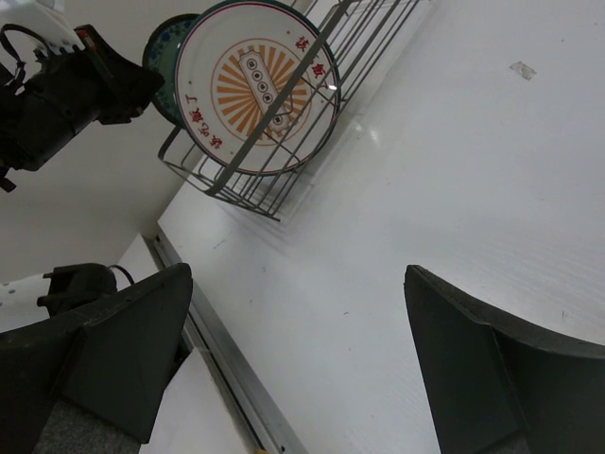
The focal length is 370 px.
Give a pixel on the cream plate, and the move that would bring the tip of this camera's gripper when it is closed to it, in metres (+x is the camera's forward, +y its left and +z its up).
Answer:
[261,86], offset (0.292, 0.053, 0.183)

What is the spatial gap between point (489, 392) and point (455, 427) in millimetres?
26

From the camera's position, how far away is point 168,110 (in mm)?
457

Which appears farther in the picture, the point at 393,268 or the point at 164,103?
the point at 164,103

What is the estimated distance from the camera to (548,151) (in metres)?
0.285

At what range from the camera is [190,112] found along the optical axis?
413mm

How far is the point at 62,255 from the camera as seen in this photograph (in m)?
0.695

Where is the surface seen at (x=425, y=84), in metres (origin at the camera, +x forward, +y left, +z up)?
(0.415, -0.129, 0.157)

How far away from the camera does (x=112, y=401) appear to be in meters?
0.091

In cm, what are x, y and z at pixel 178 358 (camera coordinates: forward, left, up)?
(46.2, 16.6, -16.8)

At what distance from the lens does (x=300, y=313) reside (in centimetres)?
37.5

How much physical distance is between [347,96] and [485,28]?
0.181 m

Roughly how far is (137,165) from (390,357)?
0.621m

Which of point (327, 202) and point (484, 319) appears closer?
point (484, 319)

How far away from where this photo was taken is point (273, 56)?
0.439m

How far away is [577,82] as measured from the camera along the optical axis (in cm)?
29.6

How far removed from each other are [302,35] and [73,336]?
0.439m

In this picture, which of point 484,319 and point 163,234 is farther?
point 163,234
